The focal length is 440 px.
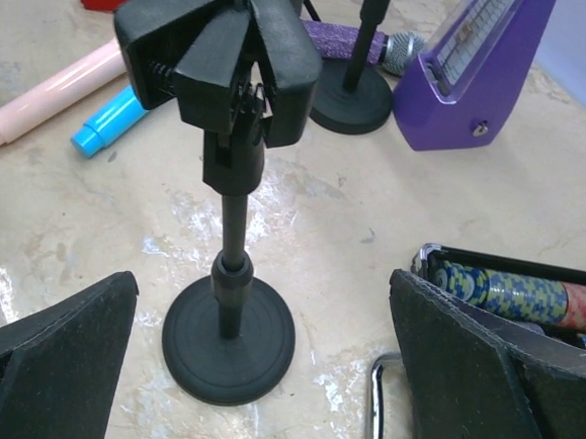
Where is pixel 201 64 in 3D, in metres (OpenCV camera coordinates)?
(-0.021, -0.036, 0.100)

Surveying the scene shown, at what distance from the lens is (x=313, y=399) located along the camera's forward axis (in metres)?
0.349

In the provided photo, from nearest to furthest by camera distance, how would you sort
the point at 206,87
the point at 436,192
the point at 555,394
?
the point at 555,394, the point at 206,87, the point at 436,192

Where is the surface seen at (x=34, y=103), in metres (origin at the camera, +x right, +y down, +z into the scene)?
(-0.259, -0.117, 0.425)

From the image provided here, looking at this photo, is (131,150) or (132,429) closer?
(132,429)

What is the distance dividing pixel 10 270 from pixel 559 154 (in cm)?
59.3

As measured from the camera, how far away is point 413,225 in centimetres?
44.9

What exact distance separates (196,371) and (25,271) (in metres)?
0.177

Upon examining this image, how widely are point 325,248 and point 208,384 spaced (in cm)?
16.4

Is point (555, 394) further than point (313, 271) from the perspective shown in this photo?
No

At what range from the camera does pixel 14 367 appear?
7.1 centimetres

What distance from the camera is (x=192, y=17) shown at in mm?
107

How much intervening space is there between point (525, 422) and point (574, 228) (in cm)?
47.7

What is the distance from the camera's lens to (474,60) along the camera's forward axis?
0.429m

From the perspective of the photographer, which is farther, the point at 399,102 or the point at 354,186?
the point at 399,102

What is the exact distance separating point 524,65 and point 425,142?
0.377 feet

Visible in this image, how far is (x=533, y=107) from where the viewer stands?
1.866ft

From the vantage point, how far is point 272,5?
4.32 inches

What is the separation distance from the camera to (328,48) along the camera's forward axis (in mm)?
533

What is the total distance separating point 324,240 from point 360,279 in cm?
5.1

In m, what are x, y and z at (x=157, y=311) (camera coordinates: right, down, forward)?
(-0.116, 0.078, 0.366)

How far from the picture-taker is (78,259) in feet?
1.241

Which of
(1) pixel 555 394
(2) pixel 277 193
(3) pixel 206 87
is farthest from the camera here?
(2) pixel 277 193
